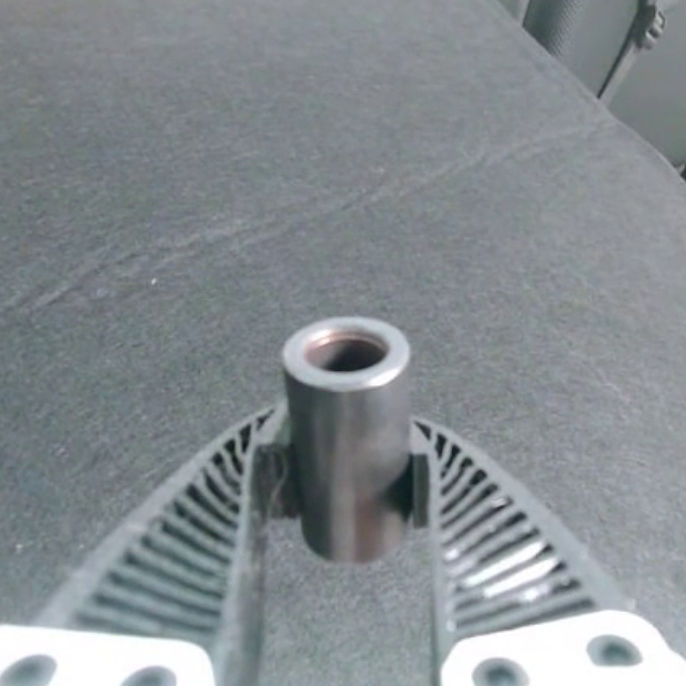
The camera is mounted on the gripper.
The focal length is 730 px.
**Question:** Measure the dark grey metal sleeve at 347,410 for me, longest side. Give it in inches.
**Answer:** 1.7 inches

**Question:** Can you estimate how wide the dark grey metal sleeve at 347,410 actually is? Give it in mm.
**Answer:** 20 millimetres

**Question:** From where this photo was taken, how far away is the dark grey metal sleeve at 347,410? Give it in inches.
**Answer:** 4.4 inches

